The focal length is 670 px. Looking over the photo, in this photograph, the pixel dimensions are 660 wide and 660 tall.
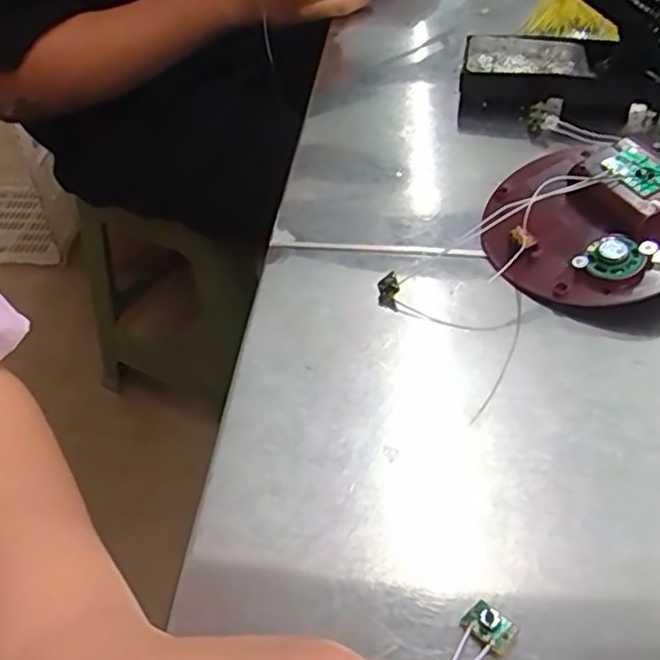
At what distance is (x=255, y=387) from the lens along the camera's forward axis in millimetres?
320

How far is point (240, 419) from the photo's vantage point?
0.308 metres

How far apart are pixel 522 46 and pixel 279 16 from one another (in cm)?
23.4

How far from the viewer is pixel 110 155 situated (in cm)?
78.7

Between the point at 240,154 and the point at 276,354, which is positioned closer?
the point at 276,354

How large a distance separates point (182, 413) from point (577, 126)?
840 mm

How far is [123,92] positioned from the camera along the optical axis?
2.327ft

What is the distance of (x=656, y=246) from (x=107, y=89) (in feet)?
1.896

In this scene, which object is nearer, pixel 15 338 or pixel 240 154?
pixel 15 338

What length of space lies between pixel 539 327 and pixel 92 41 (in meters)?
0.542

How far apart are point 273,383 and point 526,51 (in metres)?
0.379

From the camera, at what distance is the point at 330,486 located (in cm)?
28.6

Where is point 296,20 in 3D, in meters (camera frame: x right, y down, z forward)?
(-0.032, -0.293, 0.621)

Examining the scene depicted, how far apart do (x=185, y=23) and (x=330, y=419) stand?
51.0 cm

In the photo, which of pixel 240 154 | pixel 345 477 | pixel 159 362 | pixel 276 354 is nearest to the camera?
pixel 345 477

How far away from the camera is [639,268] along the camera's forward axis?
34.4cm

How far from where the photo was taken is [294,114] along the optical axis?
2.242ft

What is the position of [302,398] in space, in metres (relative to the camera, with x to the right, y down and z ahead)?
(-0.013, 0.032, 0.316)

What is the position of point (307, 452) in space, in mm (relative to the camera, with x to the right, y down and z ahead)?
(-10, 54, 297)

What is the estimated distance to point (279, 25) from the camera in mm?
629

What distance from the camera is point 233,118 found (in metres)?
0.704

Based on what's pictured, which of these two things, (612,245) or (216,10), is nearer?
(612,245)

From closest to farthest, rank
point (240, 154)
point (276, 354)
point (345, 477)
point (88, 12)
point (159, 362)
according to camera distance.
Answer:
point (345, 477) < point (276, 354) < point (88, 12) < point (240, 154) < point (159, 362)
